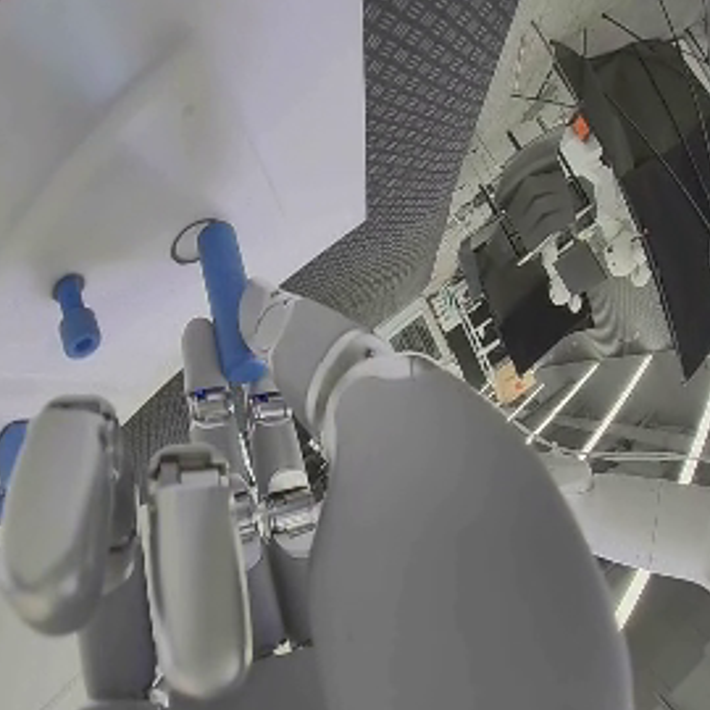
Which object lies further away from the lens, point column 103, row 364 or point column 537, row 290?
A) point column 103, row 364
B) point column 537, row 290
B
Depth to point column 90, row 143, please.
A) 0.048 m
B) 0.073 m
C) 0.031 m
B
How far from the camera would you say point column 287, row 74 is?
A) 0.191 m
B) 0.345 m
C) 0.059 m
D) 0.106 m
D
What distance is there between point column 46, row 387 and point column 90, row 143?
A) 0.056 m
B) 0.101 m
B
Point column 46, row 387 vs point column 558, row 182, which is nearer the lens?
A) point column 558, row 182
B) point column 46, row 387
B
